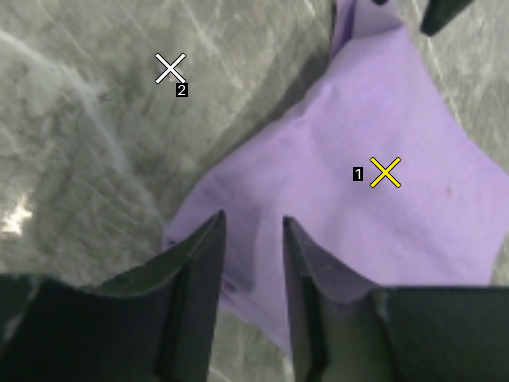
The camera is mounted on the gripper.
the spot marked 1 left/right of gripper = right
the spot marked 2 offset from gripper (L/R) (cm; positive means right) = -4.3
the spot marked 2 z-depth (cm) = 16.4
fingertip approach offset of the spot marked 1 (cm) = 4.3
